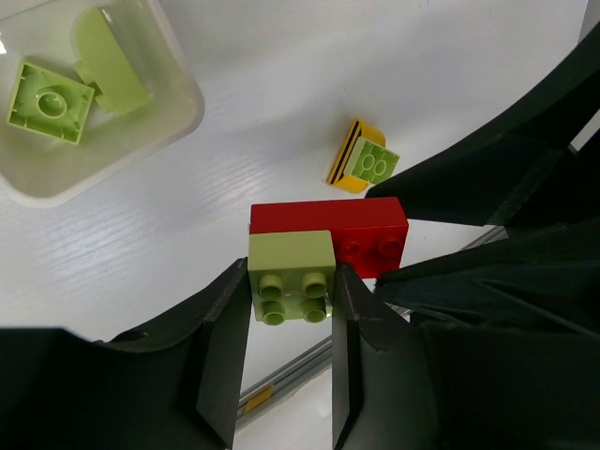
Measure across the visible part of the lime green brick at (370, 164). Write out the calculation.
Real size: about 2.9 cm
Edges: (364, 179), (379, 146)
Size in the image = sqrt((379 - 364)^2 + (179 - 146)^2) = 36 px
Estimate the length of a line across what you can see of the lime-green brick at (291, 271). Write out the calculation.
Real size: about 3.4 cm
Edges: (289, 233), (295, 319)
Size in the image = sqrt((295 - 289)^2 + (319 - 233)^2) = 86 px
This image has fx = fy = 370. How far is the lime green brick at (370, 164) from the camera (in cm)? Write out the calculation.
Depth = focal length * real size / size in the image = 370 * 2.9 / 36 = 29.8 cm
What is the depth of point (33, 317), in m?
0.241
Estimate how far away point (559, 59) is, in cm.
46.8
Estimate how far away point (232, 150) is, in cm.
27.2
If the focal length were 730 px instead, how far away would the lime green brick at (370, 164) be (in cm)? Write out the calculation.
Depth = focal length * real size / size in the image = 730 * 2.9 / 36 = 58.8 cm
